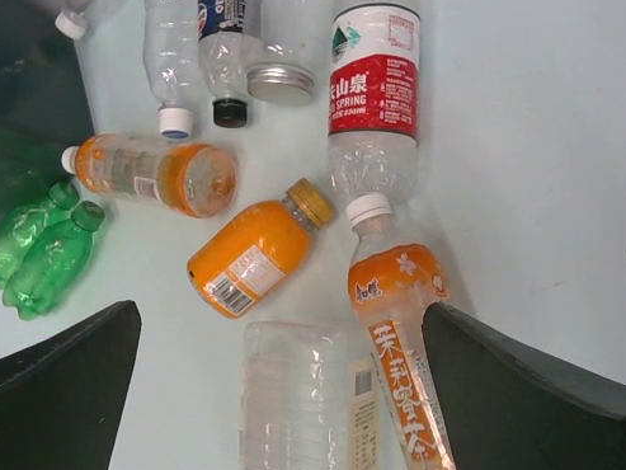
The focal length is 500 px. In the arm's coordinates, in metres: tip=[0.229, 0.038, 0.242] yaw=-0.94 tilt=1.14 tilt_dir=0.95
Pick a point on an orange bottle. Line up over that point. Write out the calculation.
Orange bottle: at (395, 275)
Going straight down, the gripper lands at: (473, 319)
Gap right in the picture ≈ -0.029 m
Gap up in the picture ≈ 0.026 m
Picture right, in the arm's axes = (cos(yaw), sin(yaw)) = (cos(-0.94), sin(-0.94)) = (0.590, -0.808)
Picture up, in the arm's axes = (-sin(yaw), cos(yaw)) = (0.808, 0.590)
Move = gap right * picture right + gap up * picture up = -0.029 * (0.590, -0.808) + 0.026 * (0.808, 0.590) = (0.004, 0.039) m
New position = tip + move = (0.229, 0.038) + (0.004, 0.039) = (0.233, 0.077) m
Length of the move = sqrt(0.004^2 + 0.039^2) = 0.039 m
Lined up before moving (within 0.02 m)? 0.039 >= 0.02, so no
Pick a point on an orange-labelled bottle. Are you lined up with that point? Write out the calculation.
Orange-labelled bottle: at (266, 243)
Going straight down, the gripper lands at: (473, 319)
Gap right in the picture ≈ -0.128 m
Gap up in the picture ≈ 0.057 m
Picture right, in the arm's axes = (cos(yaw), sin(yaw)) = (cos(-0.94), sin(-0.94)) = (0.590, -0.808)
Picture up, in the arm's axes = (-sin(yaw), cos(yaw)) = (0.808, 0.590)
Move = gap right * picture right + gap up * picture up = -0.128 * (0.590, -0.808) + 0.057 * (0.808, 0.590) = (-0.029, 0.137) m
New position = tip + move = (0.229, 0.038) + (-0.029, 0.137) = (0.200, 0.175) m
Length of the move = sqrt((-0.029)^2 + 0.137^2) = 0.140 m
Lined up (within 0.02 m)? 0.140 >= 0.02, so no
